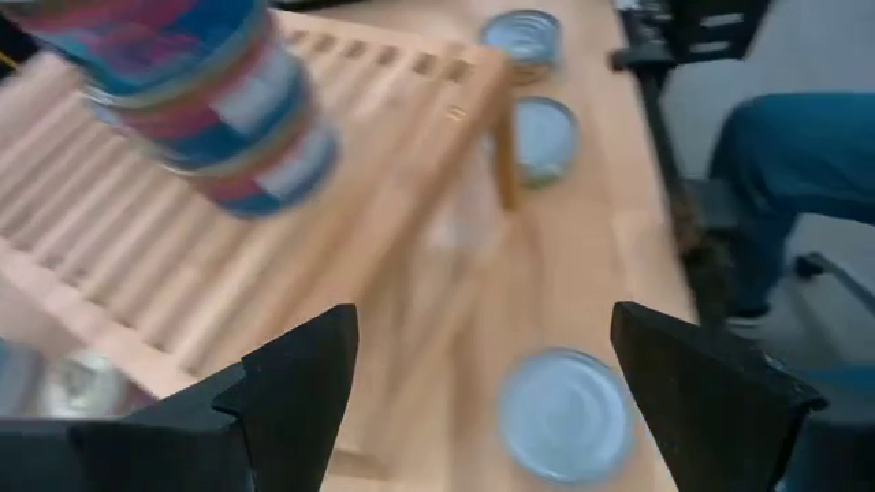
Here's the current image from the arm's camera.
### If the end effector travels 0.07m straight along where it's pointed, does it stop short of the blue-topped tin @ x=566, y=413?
Yes.

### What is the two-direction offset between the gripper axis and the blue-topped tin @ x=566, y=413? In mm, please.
71mm to the right, 143mm down.

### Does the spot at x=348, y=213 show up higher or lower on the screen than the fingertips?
Higher.

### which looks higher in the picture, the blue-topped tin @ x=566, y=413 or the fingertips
The fingertips.

